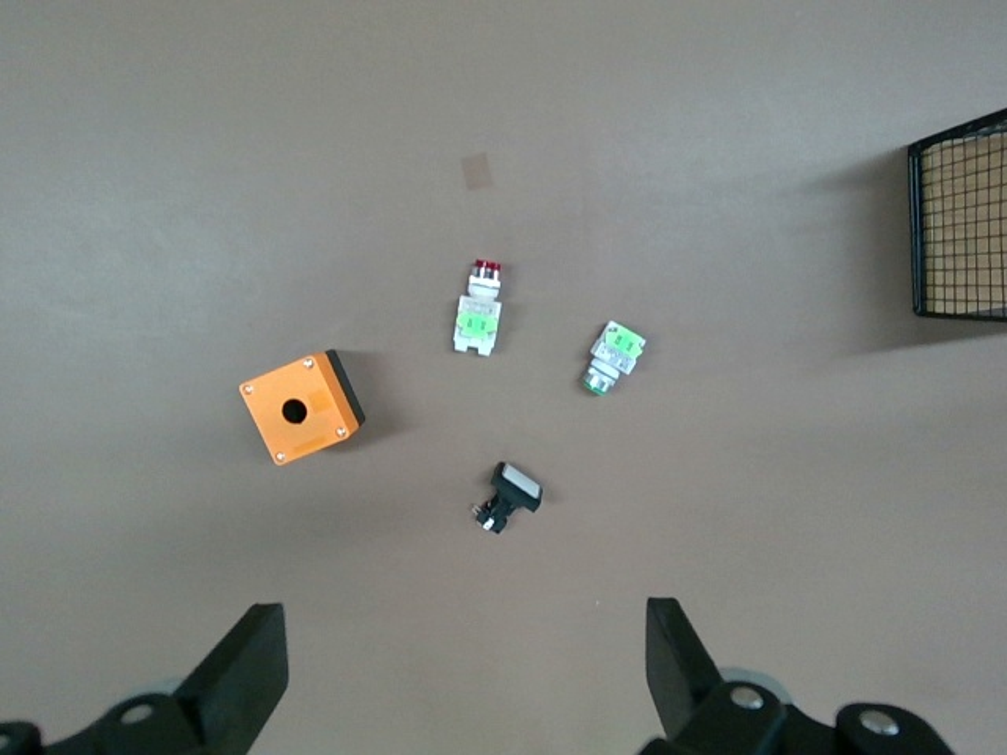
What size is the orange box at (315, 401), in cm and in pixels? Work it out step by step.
Actual span ≈ 8.5 cm
Opposite edges: (258, 426), (351, 387)
Span in the image = sqrt((351 - 258)^2 + (426 - 387)^2) = 101 px
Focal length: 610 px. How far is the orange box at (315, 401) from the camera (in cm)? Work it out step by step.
Depth = focal length * actual span / span in the image = 610 * 8.5 / 101 = 51.3 cm
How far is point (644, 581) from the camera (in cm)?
60.9
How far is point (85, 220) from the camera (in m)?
0.552
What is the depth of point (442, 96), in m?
0.536
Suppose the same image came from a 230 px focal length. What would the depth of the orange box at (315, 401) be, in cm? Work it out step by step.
Depth = focal length * actual span / span in the image = 230 * 8.5 / 101 = 19.4 cm
